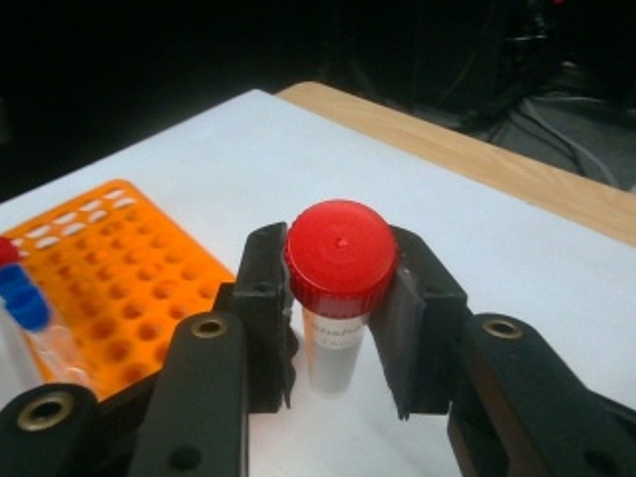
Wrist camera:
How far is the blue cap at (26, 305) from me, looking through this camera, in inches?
7.7in.
